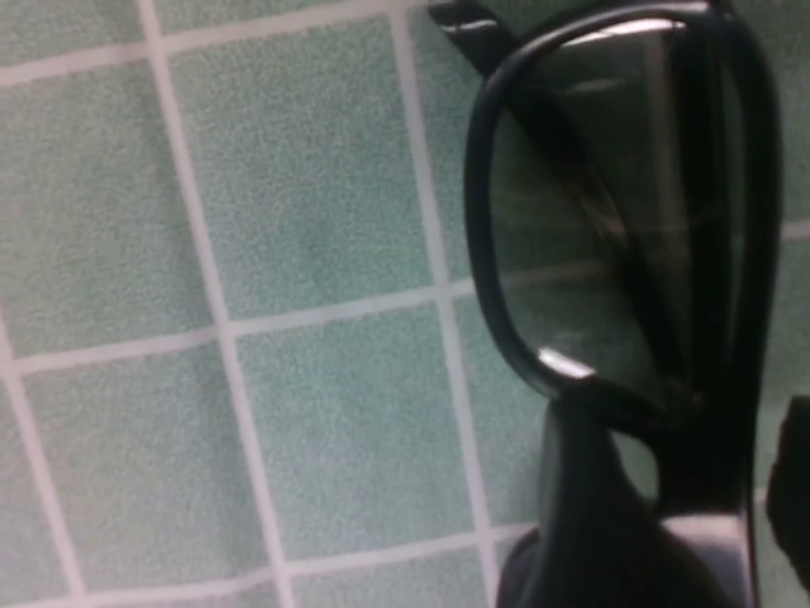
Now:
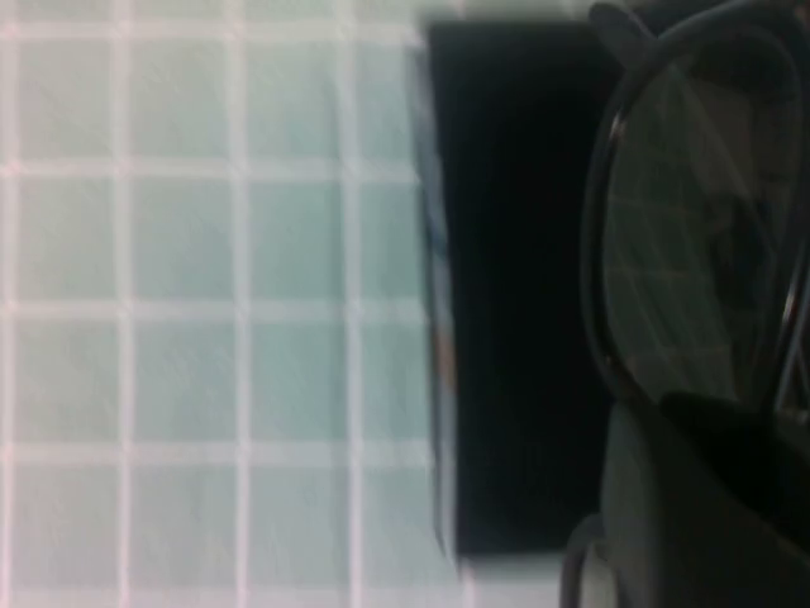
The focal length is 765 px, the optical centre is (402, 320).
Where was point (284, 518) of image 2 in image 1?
out of view
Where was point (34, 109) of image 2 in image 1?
out of view
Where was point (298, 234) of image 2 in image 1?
out of view
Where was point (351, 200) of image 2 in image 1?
out of view
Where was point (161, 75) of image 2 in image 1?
out of view
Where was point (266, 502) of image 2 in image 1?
out of view
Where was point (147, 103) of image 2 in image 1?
out of view
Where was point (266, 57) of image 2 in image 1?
out of view
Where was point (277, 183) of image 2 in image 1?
out of view
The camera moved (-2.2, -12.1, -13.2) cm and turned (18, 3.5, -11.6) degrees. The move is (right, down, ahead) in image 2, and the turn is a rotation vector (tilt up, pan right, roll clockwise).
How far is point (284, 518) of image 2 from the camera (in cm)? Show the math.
Match in image 1: out of view, so can't triangulate
Depth ≈ 26.9 cm
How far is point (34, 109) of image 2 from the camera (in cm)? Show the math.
Match in image 1: out of view, so can't triangulate
Depth ≈ 27.9 cm
